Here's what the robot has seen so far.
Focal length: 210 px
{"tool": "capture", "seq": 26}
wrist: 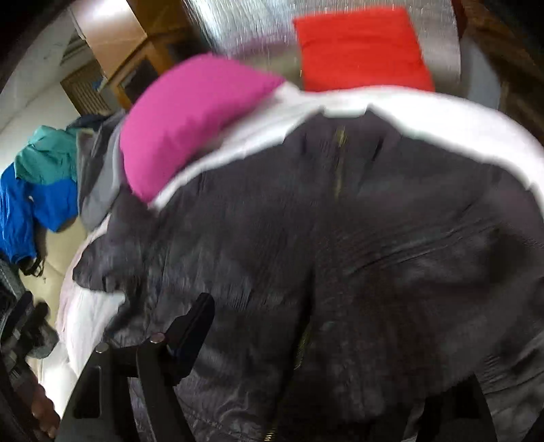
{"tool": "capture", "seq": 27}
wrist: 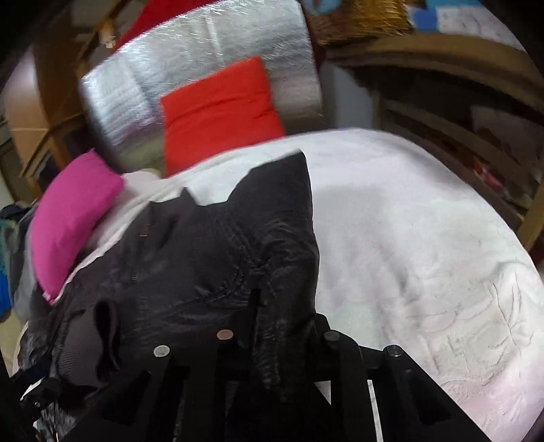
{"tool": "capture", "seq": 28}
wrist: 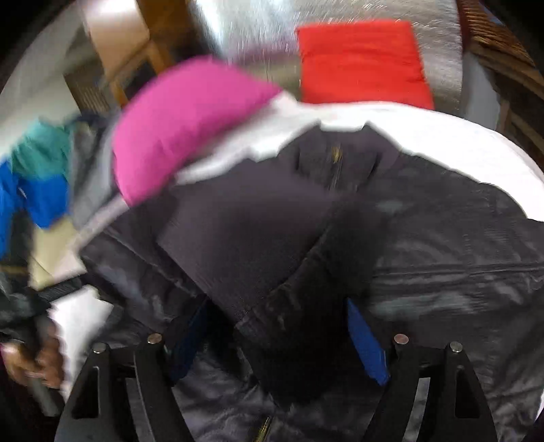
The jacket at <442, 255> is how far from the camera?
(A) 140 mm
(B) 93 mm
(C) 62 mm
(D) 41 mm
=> A
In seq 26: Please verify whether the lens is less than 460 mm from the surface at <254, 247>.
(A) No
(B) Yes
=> B
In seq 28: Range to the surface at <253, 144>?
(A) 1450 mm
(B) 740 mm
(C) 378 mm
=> C
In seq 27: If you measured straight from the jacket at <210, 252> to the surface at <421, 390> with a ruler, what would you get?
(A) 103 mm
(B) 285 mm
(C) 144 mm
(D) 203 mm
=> D
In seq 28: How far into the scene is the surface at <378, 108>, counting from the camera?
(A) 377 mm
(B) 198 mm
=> A
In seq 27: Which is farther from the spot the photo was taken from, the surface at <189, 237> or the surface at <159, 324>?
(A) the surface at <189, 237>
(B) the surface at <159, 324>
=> A
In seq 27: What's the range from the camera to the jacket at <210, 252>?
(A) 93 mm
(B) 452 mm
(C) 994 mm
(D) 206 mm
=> D
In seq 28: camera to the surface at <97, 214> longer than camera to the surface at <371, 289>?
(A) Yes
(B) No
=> A
